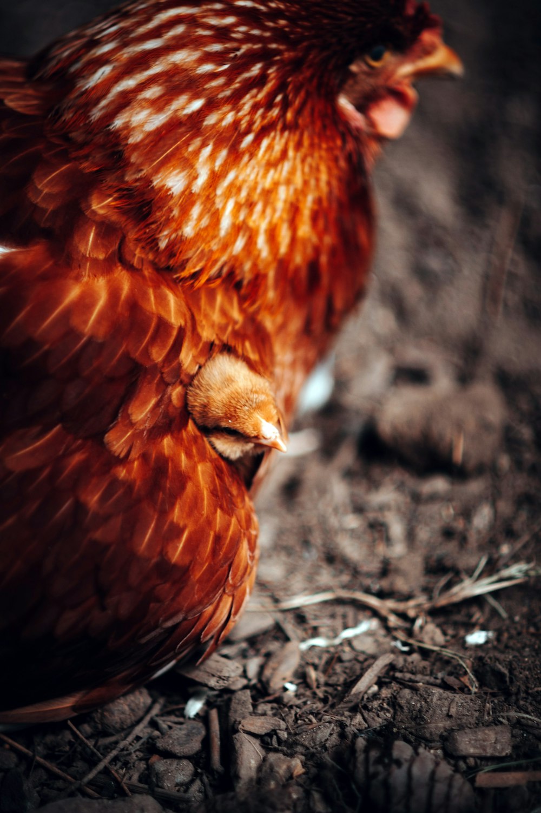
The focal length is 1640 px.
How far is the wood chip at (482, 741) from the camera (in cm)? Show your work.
Opposite edges: (444, 745), (511, 740)
True size ≈ 2.0 cm
Apparent size = √((511 - 444)² + (745 - 740)²) = 67 px
Distance = focal length × true size / apparent size = 1640 × 2.0 / 67 = 49.0 cm
